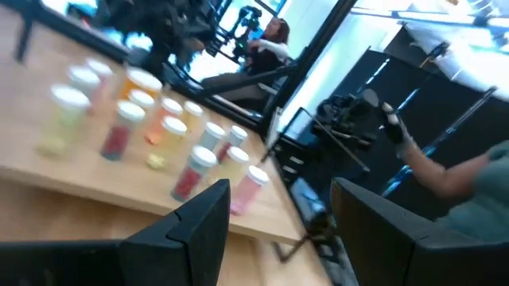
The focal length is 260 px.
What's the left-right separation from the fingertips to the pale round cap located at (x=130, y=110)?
Just about 136 millimetres left.

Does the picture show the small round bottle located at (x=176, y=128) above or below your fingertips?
The small round bottle located at (x=176, y=128) appears above the fingertips in the picture.

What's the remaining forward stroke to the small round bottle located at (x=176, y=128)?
Looks like 171 millimetres.

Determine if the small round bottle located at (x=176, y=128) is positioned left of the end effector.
yep

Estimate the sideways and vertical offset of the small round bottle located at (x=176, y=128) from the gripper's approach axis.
Move 98 millimetres left and 22 millimetres down.

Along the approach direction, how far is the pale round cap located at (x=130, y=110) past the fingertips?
Estimated 153 millimetres.

